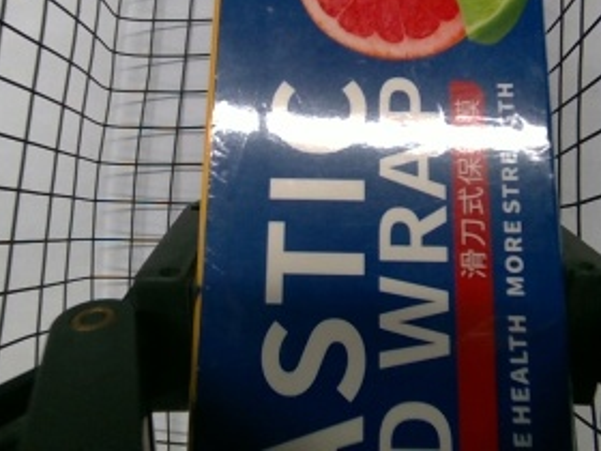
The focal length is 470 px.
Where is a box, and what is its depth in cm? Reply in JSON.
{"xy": [378, 151], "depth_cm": 7.0}
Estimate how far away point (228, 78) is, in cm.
7.1
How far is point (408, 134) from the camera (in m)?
0.070
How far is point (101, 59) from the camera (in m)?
0.172
